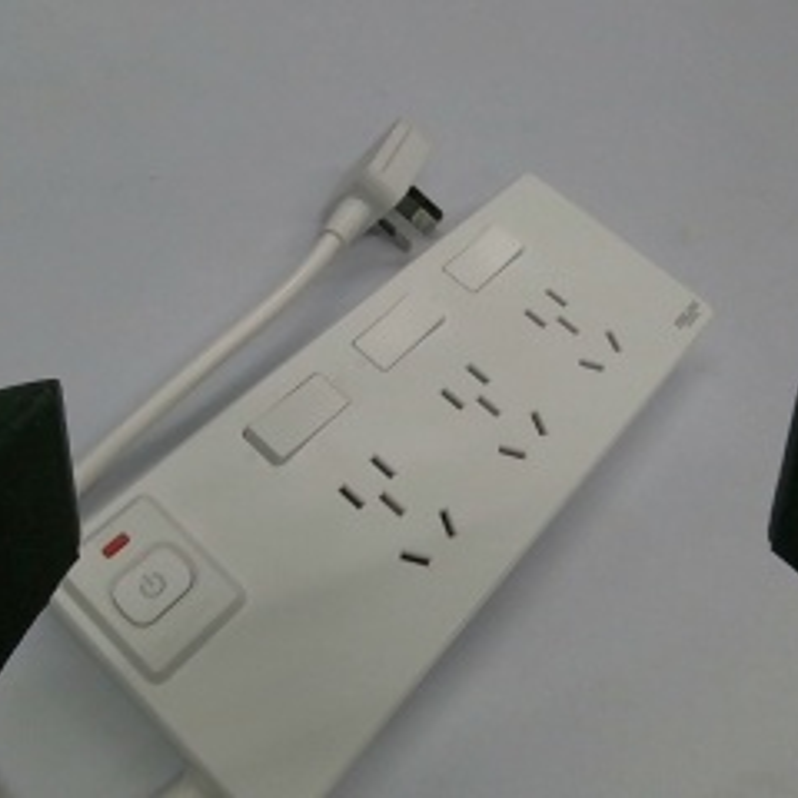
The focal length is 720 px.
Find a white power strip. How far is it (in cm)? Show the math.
Location: (294, 560)
Edge pixels: (259, 384), (498, 581)
Size in pixels = √((498 − 259)² + (581 − 384)²) = 310 px
Real size ≈ 8.5 cm
Distance from the camera = focal length × real size ÷ size in pixels = 720 × 8.5 ÷ 310 = 19.7 cm
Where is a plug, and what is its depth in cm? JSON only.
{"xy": [384, 204], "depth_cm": 24.6}
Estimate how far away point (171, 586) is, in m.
0.172
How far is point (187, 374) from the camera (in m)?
0.214
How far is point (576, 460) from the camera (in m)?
0.211
